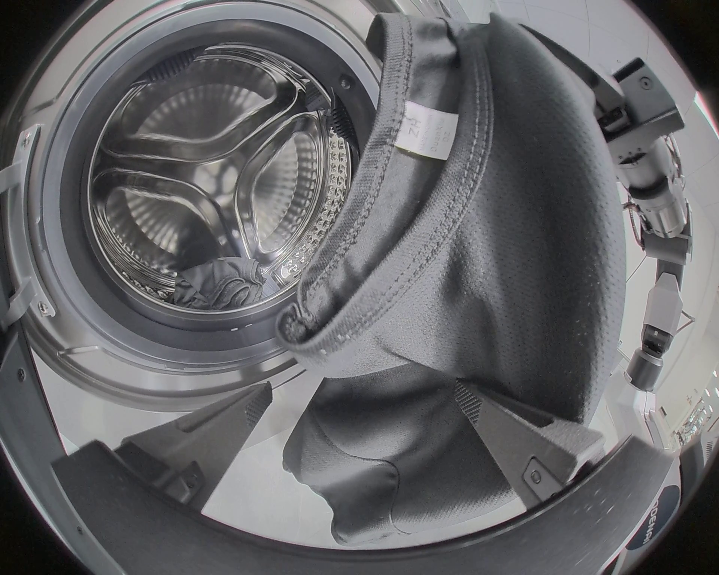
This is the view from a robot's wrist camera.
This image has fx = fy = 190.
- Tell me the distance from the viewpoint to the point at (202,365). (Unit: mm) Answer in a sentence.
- The distance from the camera to the point at (202,365) is 158 mm.
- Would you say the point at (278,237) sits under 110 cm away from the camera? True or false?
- true
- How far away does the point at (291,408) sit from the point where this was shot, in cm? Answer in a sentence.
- The camera sees the point at (291,408) at a depth of 32.3 cm.
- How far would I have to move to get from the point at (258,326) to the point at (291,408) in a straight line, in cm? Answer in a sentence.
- The point at (258,326) and the point at (291,408) are 20.1 cm apart.
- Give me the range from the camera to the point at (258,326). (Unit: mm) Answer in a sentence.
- In camera coordinates, the point at (258,326) has a depth of 233 mm.
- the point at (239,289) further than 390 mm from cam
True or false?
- false
